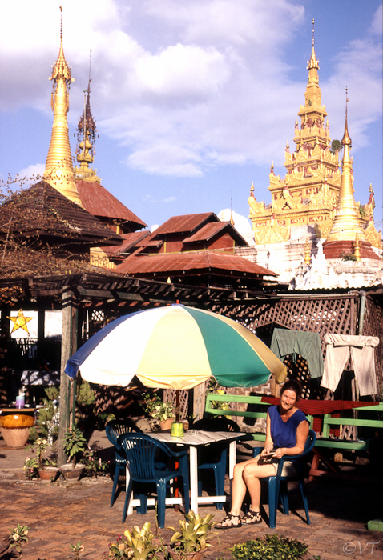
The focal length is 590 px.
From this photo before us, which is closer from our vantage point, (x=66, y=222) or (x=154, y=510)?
(x=154, y=510)

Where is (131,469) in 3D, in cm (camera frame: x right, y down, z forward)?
(-65, 205, 634)

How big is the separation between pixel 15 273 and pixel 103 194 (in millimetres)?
23073

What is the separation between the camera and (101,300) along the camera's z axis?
1152 cm

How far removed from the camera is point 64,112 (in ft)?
86.3

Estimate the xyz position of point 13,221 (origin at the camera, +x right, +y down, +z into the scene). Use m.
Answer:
(-4.70, -1.55, 15.46)

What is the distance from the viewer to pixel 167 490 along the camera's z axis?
7.11 metres

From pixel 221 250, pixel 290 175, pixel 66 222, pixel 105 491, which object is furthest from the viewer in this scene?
pixel 290 175

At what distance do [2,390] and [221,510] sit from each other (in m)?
9.58

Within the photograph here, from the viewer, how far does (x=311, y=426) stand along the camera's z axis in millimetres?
8789

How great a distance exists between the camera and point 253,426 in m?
14.0

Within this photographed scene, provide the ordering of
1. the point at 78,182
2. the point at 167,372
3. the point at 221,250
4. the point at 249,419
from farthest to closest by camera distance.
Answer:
the point at 78,182 → the point at 221,250 → the point at 249,419 → the point at 167,372

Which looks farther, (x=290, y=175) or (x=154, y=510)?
(x=290, y=175)

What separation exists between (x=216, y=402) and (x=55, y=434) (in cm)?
358

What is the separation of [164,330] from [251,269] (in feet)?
53.7

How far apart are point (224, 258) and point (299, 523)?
16852 millimetres

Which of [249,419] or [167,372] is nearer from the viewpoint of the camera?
[167,372]

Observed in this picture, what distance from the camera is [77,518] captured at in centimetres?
649

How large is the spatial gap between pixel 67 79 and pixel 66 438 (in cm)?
2152

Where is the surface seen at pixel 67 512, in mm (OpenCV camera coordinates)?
(-1419, 2667, 6727)

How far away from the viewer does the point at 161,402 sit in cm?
1334

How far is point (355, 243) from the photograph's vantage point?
37969 millimetres

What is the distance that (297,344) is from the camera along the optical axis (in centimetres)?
1274
